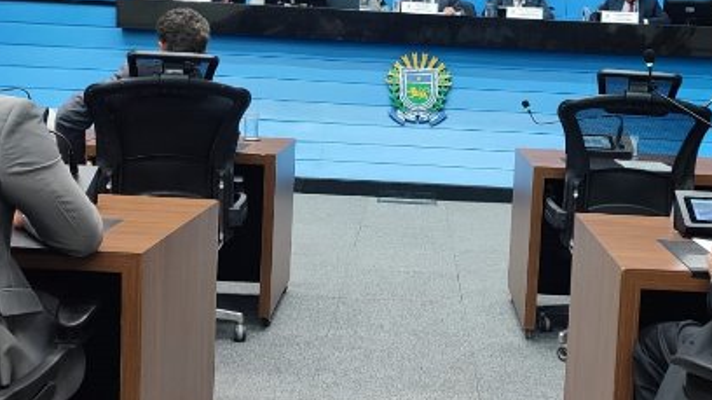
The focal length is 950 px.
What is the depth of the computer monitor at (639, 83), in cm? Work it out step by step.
Edges: (596, 80), (682, 84)
Actual span ≈ 29.6 cm
Span in the image = √((682 - 596)² + (84 - 80)²) = 86 px
Depth = focal length · actual span / span in the image = 950 · 29.6 / 86 = 327.0 cm
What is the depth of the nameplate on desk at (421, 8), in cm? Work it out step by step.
Edges: (398, 6), (438, 8)
Actual span ≈ 25.0 cm
Span in the image = √((438 - 398)² + (8 - 6)²) = 40 px
Depth = focal length · actual span / span in the image = 950 · 25.0 / 40 = 593.8 cm
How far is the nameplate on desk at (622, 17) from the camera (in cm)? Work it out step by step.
Edges: (599, 17), (639, 18)
Actual span ≈ 24.8 cm
Span in the image = √((639 - 599)² + (18 - 17)²) = 40 px
Depth = focal length · actual span / span in the image = 950 · 24.8 / 40 = 589.0 cm
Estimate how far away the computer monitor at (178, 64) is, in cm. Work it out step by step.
Edges: (126, 64), (217, 67)
Actual span ≈ 31.6 cm
Span in the image = √((217 - 126)² + (67 - 64)²) = 91 px
Depth = focal length · actual span / span in the image = 950 · 31.6 / 91 = 329.9 cm
